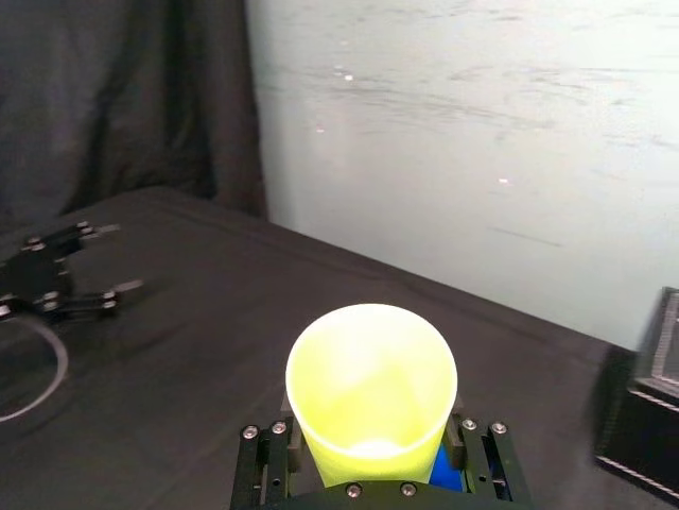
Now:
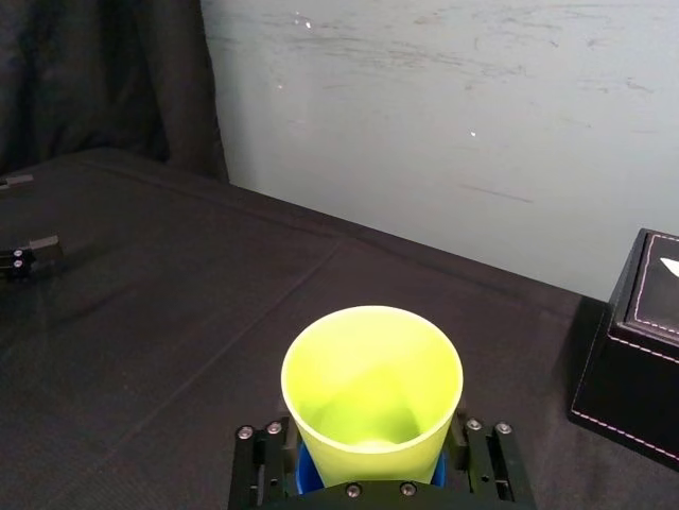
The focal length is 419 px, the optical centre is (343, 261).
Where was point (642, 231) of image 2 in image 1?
[663, 289]
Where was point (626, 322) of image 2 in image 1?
[646, 378]
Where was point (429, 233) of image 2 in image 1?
[459, 271]
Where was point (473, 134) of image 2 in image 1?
[504, 180]
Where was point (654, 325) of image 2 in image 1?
[674, 383]
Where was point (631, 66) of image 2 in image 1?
[657, 124]
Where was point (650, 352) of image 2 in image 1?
[671, 407]
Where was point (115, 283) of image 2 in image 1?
[174, 317]
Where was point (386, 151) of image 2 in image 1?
[419, 193]
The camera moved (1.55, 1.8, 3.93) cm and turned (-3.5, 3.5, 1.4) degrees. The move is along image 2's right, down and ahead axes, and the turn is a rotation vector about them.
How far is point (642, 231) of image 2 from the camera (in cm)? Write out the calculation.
Same point in image 1: (663, 289)
Lens distortion: small
With the camera's turn undone = (663, 289) rotated by (3.5, -3.5, -1.4) degrees = (624, 256)
Disparity in y = 256 − 231 = 25 px
Pixels from centre = 256 − 261 = -5 px
Depth = (focal length × move down − pixels from centre × move ahead) ÷ disparity = (419 × 1.8 − (-5) × 3.93) ÷ 25 = (754.2 − (-19.65)) ÷ 25 = 773.85 ÷ 25 = 31.0 cm
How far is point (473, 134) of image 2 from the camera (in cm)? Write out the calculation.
Same point in image 1: (504, 180)
Lens distortion: small
With the camera's turn undone = (504, 180) rotated by (3.5, -3.5, -1.4) degrees = (475, 152)
Disparity in y = 152 − 134 = 18 px
Pixels from centre = 152 − 261 = -109 px
Depth = (focal length × move down − pixels from centre × move ahead) ÷ disparity = (419 × 1.8 − (-109) × 3.93) ÷ 18 = (754.2 − (-428.37)) ÷ 18 = 1182.57 ÷ 18 = 65.7 cm
